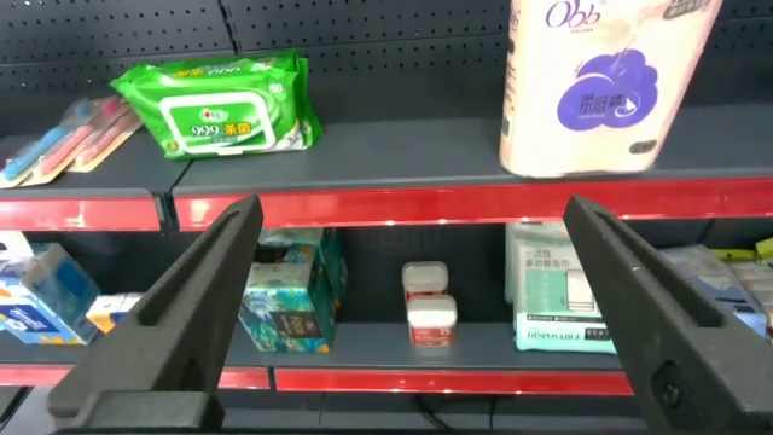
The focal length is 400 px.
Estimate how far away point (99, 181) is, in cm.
45.9
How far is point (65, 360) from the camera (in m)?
0.711
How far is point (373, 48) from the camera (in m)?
0.607
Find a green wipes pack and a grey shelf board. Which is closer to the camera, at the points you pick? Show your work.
Green wipes pack: at (224, 106), depth ~ 42.9 cm
Grey shelf board: at (371, 344), depth ~ 71.5 cm
Compare the depths: 42.9 < 71.5
Closer: green wipes pack
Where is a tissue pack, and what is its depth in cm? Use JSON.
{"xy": [50, 291], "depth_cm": 66.5}
